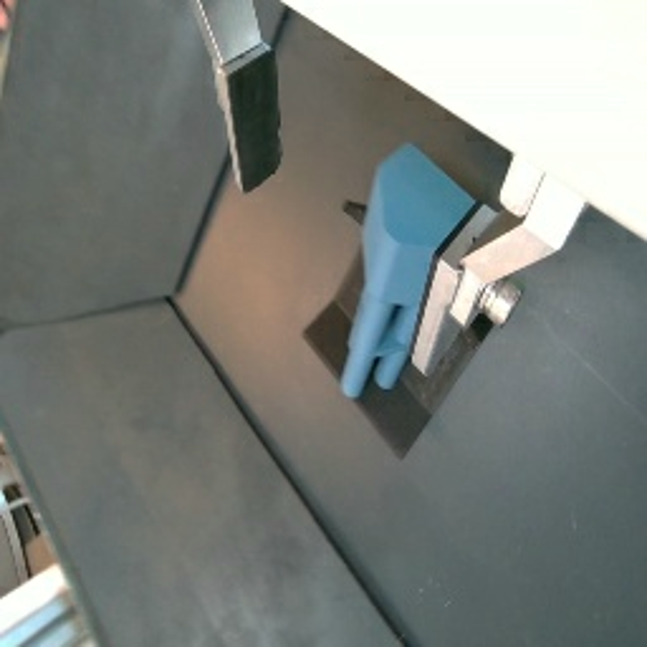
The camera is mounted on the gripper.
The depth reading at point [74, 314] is 481 millimeters.
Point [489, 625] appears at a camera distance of 336 millimeters.
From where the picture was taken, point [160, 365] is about 462 millimeters away.
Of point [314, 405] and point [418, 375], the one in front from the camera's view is point [418, 375].
